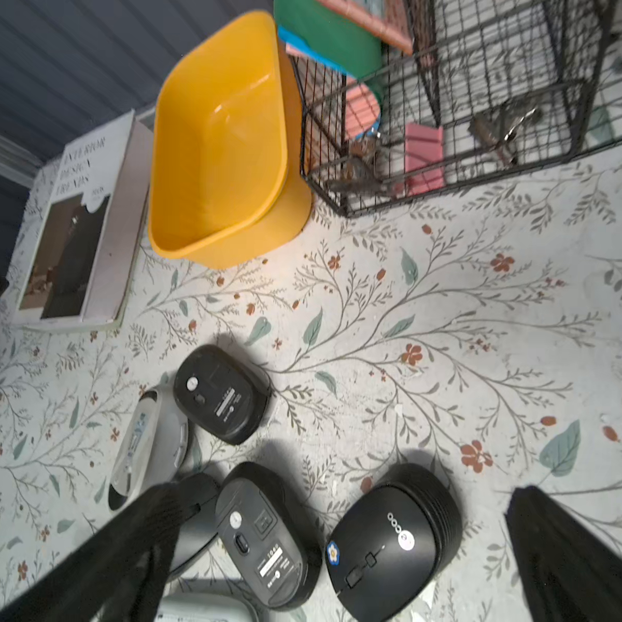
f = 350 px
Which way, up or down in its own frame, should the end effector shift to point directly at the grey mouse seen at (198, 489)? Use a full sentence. To aim directly at the grey mouse seen at (198, 489), the end effector must shift, in its own frame, down.
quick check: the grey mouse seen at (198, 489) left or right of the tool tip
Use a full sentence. To bring the tool in line with the grey mouse seen at (198, 489), nudge it left.
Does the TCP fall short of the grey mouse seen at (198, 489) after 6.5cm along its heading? yes
